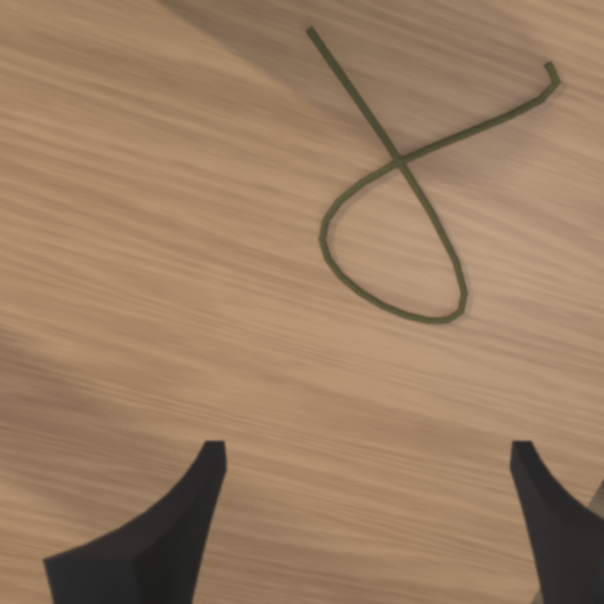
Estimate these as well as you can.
Input: How much farther forward along the gripper's pointing direction is the spot at pixel (354, 307) than the fingertips, in millimeters?
Output: 176 mm
Input: how much do we translate the arm in the plane perpendicular to the gripper's axis to target the spot at pixel (365, 501)
Measure in millimeters.
Output: 4 mm left, then 162 mm down
Input: Along the direction of approach, how far does the spot at pixel (365, 501) lie ahead of the tips, in millimeters?
Output: 181 mm
